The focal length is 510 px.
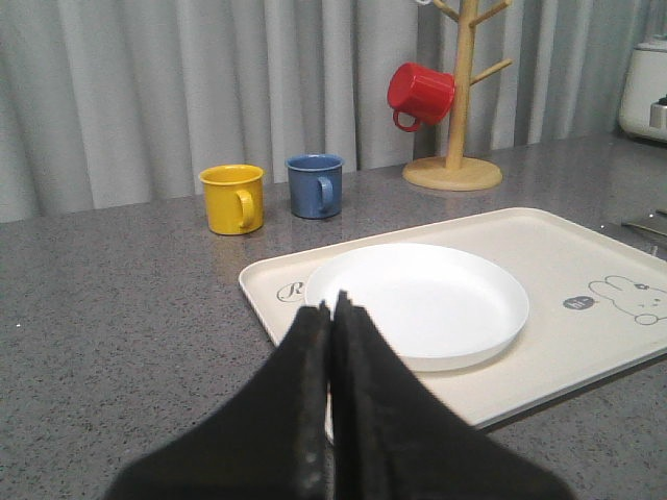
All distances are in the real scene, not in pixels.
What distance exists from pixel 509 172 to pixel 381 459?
2.694 ft

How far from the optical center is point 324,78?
2.648 ft

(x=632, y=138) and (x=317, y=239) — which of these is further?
(x=632, y=138)

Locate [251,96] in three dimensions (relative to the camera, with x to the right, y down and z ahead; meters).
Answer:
(-0.125, -0.196, 0.771)

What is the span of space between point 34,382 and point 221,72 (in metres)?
0.492

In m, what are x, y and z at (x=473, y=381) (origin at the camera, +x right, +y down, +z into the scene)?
(0.097, 0.108, 0.358)

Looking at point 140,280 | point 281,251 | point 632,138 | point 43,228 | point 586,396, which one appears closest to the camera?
point 586,396

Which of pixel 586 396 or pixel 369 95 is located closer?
pixel 586 396

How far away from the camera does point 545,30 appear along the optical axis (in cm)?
93.1

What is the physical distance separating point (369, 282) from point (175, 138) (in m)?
0.408

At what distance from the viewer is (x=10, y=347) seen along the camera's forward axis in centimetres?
41.4

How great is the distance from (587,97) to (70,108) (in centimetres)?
91.4

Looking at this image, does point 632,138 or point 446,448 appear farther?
point 632,138

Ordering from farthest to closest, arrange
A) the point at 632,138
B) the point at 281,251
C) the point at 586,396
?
the point at 632,138, the point at 281,251, the point at 586,396

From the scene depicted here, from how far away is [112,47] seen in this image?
0.660 m

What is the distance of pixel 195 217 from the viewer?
2.237 feet

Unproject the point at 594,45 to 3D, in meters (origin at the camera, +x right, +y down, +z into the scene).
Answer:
(0.493, -0.344, 0.977)

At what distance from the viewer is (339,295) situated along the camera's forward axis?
0.133m

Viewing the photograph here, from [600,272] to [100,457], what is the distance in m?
0.453

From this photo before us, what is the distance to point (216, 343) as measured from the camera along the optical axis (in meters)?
0.411

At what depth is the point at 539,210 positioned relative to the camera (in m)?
0.629

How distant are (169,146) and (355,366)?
0.710 m

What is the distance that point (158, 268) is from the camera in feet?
1.777
